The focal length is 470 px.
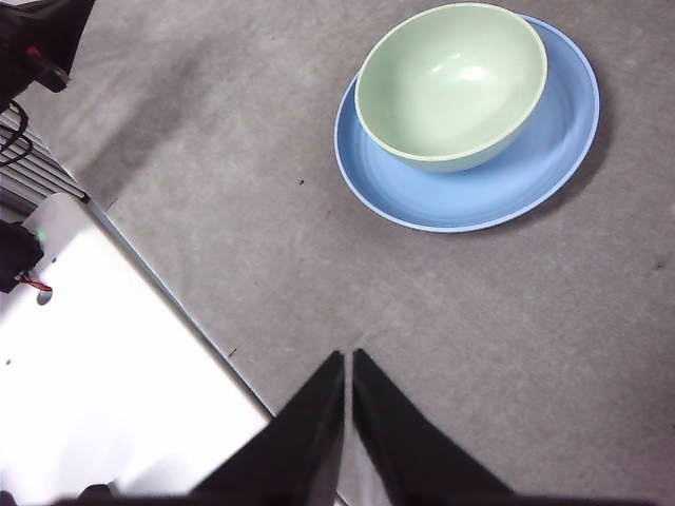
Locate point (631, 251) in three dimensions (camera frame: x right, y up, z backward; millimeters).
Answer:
(190, 0, -319)

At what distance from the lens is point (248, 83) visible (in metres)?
0.490

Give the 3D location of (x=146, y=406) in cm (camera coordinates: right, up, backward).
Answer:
(-16.4, -12.7, -39.1)

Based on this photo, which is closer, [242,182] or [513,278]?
[513,278]

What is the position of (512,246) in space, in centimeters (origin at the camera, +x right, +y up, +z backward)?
(12.1, 0.4, -34.6)

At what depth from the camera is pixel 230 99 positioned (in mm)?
490

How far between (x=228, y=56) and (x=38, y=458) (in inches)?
16.74

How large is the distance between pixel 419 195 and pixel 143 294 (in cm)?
26.2

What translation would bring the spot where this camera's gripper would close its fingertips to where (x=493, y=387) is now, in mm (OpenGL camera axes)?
(96, -60, -193)

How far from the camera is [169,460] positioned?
0.369m

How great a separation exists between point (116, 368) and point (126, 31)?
0.418 m

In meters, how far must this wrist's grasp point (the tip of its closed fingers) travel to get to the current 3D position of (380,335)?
0.233

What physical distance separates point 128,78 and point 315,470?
58.6 cm

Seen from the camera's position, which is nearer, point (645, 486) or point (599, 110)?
point (645, 486)

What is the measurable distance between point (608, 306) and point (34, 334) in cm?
49.4

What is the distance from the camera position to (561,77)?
0.370m

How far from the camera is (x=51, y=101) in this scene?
585 mm

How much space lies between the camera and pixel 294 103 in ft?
1.514

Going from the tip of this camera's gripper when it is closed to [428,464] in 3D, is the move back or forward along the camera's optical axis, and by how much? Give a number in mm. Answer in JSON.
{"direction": "back", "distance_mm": 51}

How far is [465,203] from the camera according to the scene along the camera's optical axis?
0.365 meters

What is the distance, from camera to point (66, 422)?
1.347ft

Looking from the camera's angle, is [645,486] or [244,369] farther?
[244,369]

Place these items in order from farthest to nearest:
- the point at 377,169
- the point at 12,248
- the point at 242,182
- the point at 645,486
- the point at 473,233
the point at 12,248 > the point at 242,182 > the point at 377,169 > the point at 473,233 > the point at 645,486

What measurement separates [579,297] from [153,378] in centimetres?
33.5

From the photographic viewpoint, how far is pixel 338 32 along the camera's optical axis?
477 millimetres

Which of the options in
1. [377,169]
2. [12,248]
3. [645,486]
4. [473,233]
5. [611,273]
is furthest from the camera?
[12,248]

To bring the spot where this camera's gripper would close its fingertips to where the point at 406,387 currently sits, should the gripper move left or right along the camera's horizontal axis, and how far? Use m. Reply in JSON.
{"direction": "right", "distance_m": 0.041}
